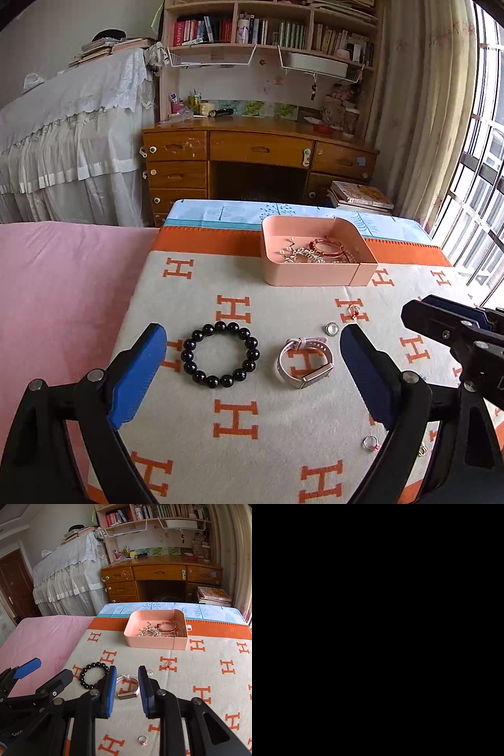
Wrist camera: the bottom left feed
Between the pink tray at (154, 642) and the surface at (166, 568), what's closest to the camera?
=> Looks like the pink tray at (154, 642).
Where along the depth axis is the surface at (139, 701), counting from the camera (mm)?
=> It's 231 mm away.
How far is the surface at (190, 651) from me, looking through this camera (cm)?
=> 29.7 cm from the camera.
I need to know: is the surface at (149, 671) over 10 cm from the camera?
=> Yes.
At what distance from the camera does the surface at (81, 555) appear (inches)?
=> The camera is 43.7 in from the surface at (81, 555).
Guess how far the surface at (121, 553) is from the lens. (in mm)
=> Somewhere near 1328 mm.
